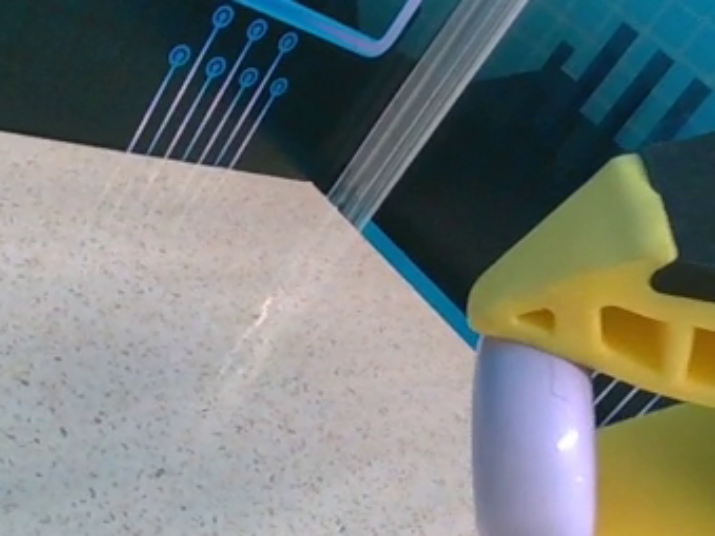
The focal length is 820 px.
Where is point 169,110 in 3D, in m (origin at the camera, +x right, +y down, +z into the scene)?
(-0.142, -0.119, 0.653)

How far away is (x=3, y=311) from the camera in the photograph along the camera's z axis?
0.424m

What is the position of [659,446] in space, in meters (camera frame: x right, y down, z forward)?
(0.066, 0.039, 0.172)

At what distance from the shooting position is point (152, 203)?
0.607m

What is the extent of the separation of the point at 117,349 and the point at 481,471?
0.353m

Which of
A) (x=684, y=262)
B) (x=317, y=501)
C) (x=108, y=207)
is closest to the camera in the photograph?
(x=684, y=262)

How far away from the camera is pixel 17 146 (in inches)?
22.20

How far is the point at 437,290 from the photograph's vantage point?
0.833 metres

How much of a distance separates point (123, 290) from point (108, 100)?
0.176 meters

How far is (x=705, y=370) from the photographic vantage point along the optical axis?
0.390 feet

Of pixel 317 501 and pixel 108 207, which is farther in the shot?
pixel 108 207

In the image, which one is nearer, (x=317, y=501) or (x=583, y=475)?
(x=583, y=475)

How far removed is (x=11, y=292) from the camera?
1.441 ft

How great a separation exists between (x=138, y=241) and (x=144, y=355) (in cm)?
11.8

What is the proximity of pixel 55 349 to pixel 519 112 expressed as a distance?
51.2 cm

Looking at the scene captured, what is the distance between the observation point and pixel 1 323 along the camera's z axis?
16.37 inches

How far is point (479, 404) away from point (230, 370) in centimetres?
37.5

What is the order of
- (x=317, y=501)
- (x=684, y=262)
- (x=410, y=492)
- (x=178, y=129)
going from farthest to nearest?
(x=178, y=129)
(x=410, y=492)
(x=317, y=501)
(x=684, y=262)

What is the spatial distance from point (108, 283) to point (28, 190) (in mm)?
86

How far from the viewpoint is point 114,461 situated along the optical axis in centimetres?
38.2

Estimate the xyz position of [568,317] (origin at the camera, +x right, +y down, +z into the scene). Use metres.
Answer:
(0.033, 0.008, 0.125)

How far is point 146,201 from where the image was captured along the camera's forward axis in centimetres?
60.3
